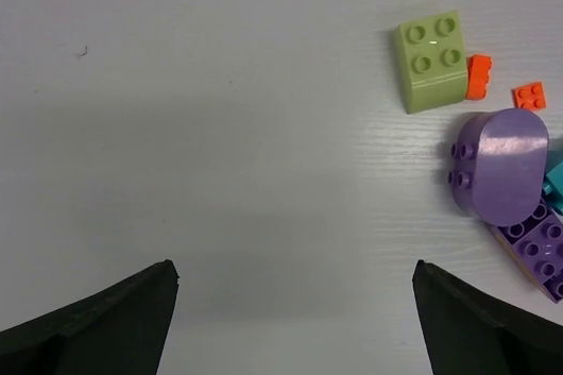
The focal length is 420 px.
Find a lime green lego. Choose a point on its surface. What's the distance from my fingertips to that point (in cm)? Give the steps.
Where the fingertips would meet: at (293, 271), depth ≈ 14.9 cm
Lime green lego: at (429, 43), depth ≈ 22.1 cm
Ahead = object depth - fingertip depth = 22.1 - 14.9 = 7.2 cm
Right of the fingertips ≈ 7.0 cm
Down from the fingertips ≈ -11.3 cm
Distance = √(ahead² + right² + down²) = √(7.2² + 7.0² + (-11.3)²) = 15.1 cm
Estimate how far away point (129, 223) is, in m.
0.257
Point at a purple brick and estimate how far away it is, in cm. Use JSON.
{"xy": [540, 244], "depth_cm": 23.6}
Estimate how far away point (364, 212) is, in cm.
25.6
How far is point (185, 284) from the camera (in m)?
0.264
